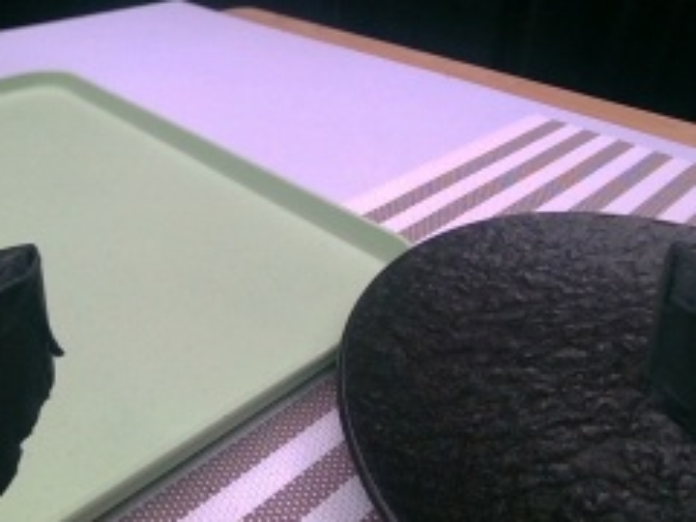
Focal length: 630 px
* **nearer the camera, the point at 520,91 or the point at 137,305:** the point at 137,305
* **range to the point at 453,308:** 23.6 cm
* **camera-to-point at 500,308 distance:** 24.2 cm
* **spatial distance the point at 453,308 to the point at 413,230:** 8.1 cm
